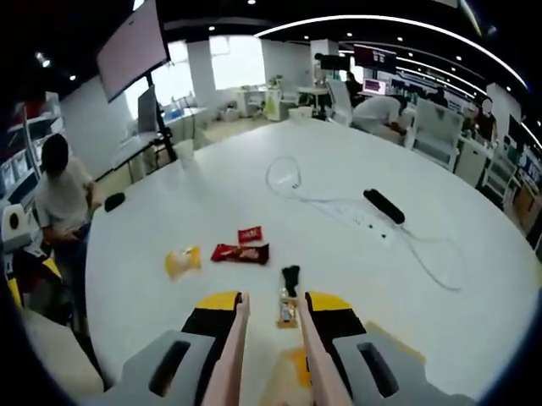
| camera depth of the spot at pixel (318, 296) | 9.6 centimetres. |
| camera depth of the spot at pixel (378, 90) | 176.8 centimetres. |
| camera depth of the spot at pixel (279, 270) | 26.6 centimetres. |
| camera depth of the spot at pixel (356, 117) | 139.9 centimetres. |
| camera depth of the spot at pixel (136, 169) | 153.3 centimetres. |
